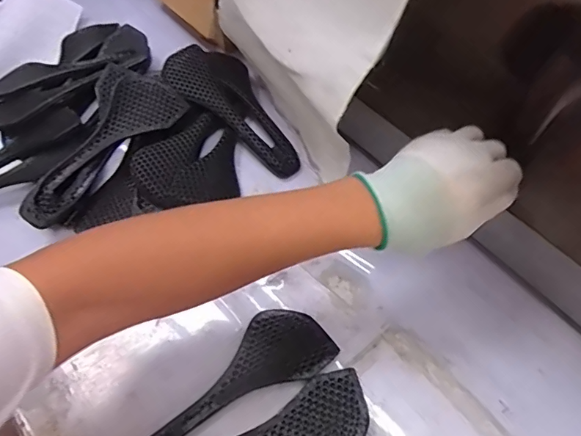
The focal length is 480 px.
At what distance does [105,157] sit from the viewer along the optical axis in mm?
576

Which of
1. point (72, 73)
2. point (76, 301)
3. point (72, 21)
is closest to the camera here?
point (76, 301)

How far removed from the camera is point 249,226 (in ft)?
1.16

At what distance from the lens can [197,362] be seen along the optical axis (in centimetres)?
47.2

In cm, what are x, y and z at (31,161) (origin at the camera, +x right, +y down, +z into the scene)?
(-31.9, -7.0, 59.4)

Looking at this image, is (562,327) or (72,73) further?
(72,73)

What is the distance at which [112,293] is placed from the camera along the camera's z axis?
1.097ft

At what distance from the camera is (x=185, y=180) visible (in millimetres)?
543

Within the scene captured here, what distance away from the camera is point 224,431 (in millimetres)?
436

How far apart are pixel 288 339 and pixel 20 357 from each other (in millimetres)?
240

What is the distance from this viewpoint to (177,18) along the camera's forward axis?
802 millimetres

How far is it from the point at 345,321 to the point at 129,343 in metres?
0.22

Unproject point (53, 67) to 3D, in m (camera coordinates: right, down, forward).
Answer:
(-0.338, -0.214, 0.687)

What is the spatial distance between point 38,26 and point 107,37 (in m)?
0.11

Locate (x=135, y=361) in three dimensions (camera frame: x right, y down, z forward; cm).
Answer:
(-15.5, 14.3, 47.8)

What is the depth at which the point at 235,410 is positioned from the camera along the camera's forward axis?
0.44m

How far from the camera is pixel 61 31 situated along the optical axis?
73.4 cm

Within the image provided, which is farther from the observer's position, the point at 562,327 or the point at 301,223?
the point at 562,327

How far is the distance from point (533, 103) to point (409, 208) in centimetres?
21.5

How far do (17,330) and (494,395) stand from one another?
1.311 ft

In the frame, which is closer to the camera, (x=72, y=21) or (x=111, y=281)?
(x=111, y=281)

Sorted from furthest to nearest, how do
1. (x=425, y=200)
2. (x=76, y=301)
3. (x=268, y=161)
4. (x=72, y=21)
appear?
(x=72, y=21)
(x=268, y=161)
(x=425, y=200)
(x=76, y=301)

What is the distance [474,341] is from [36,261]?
39.4 centimetres
